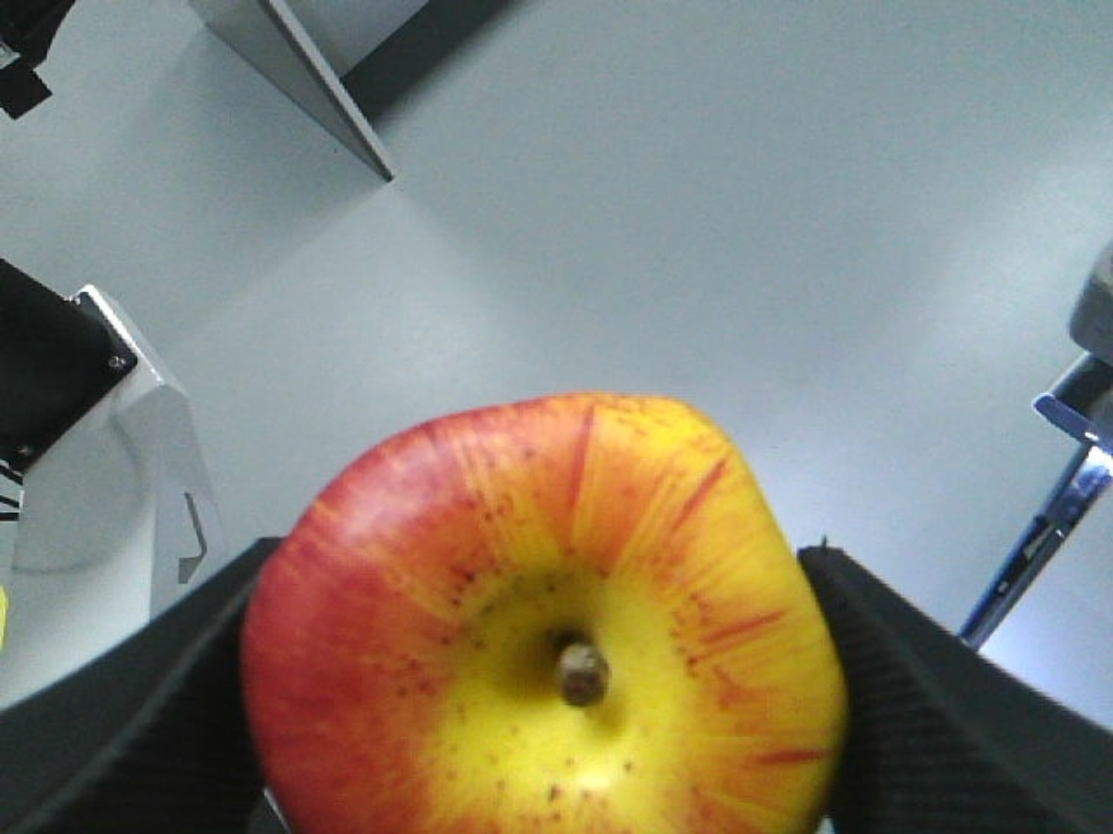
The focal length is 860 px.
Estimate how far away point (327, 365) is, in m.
1.488
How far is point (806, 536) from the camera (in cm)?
111.4
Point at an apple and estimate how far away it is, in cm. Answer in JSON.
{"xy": [539, 617], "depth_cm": 10.0}
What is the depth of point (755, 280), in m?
1.313
